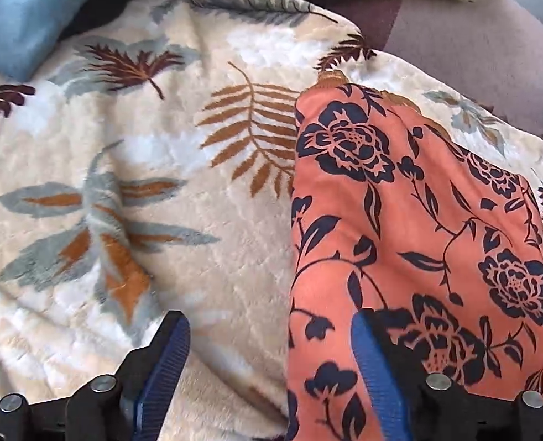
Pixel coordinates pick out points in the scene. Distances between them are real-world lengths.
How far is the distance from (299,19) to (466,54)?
0.851 feet

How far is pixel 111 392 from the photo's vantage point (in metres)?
0.065

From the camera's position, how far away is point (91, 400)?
62 mm

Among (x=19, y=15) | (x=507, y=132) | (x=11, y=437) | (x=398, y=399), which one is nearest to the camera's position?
(x=11, y=437)

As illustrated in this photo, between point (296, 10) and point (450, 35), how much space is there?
233 millimetres

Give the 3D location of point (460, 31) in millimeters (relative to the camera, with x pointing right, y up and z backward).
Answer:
(249, 251, -354)

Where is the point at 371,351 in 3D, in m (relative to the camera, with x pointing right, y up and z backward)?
(0.028, -0.037, -0.089)

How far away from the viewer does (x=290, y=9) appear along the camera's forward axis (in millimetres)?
274

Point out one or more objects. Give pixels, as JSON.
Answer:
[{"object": "orange flowered garment", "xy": [403, 237]}]

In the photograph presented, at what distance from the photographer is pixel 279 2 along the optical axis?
27.3cm

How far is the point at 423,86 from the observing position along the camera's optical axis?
10.94 inches

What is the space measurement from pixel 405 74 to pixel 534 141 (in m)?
0.185

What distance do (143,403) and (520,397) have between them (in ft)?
0.292

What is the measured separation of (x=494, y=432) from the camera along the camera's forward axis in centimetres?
5.5

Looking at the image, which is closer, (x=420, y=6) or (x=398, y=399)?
(x=398, y=399)

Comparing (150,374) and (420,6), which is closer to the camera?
(150,374)

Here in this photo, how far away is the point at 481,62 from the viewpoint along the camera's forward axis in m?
0.369

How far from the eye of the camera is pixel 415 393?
0.222 ft
